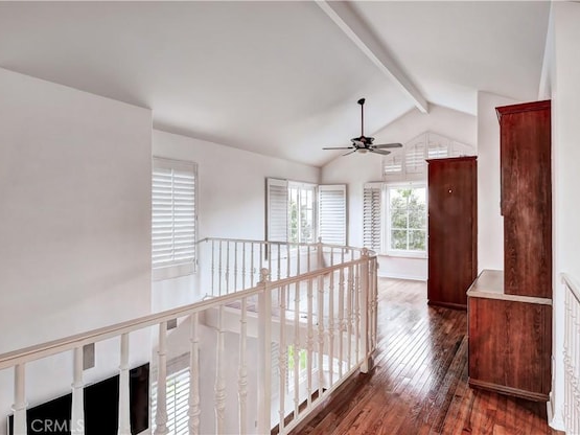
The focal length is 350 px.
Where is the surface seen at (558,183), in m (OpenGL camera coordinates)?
(1.69, 0.21, -2.09)

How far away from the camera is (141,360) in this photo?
3.81 meters

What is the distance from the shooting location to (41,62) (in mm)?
2951

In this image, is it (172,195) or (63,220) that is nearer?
(63,220)

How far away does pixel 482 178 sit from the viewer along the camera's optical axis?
4.61 metres

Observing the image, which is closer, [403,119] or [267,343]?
[267,343]

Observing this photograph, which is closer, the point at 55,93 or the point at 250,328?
the point at 55,93

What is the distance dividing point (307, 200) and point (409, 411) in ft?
18.7

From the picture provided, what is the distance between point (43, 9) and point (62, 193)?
1505 mm

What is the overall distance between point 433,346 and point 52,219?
12.9ft

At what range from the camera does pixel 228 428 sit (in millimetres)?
5098

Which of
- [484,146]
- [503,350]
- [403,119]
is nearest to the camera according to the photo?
[503,350]

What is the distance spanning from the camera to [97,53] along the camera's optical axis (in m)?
3.04

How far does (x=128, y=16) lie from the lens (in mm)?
2761

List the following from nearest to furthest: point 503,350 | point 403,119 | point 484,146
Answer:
1. point 503,350
2. point 484,146
3. point 403,119

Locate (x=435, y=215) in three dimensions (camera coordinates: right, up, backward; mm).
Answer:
(2241, 26, -5212)

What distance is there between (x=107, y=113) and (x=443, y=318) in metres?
4.74

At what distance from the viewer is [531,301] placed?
8.36 ft

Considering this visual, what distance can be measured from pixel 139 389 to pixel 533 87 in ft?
18.1

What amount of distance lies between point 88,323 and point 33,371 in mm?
538

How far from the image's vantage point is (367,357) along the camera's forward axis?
123 inches

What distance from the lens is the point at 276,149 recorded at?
6.36 metres

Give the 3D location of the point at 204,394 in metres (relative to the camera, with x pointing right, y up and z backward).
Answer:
(-1.21, -2.52, -4.98)
